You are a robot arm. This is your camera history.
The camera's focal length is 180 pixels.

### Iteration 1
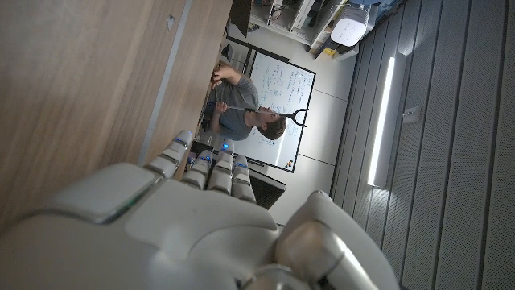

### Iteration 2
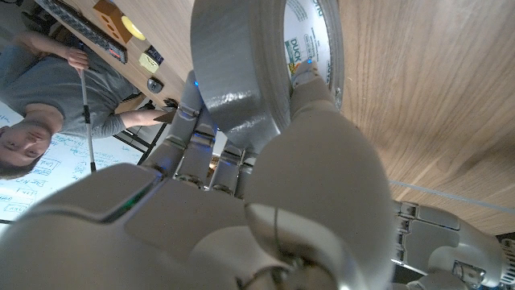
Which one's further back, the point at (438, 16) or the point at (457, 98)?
Depth comparison of the point at (438, 16) and the point at (457, 98): the farther is the point at (457, 98).
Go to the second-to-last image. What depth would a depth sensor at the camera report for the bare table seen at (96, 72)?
Seen from the camera, the bare table seen at (96, 72) lies at a depth of 13.9 centimeters.
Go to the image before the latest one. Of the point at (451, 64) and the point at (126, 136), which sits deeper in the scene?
Out of the point at (451, 64) and the point at (126, 136), the one further from the camera is the point at (451, 64).
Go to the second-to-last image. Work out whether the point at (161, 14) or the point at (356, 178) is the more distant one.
Ranking the point at (161, 14) and the point at (356, 178) by depth, the farther comes out as the point at (356, 178).
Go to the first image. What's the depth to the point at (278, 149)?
From the lens, the point at (278, 149) is about 208.7 centimeters away.
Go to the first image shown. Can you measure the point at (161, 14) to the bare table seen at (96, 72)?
The actual distance between the point at (161, 14) and the bare table seen at (96, 72) is close to 11.4 centimeters.
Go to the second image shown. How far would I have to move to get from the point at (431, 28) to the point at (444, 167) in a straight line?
The straight-line distance between the point at (431, 28) and the point at (444, 167) is 27.9 centimeters.
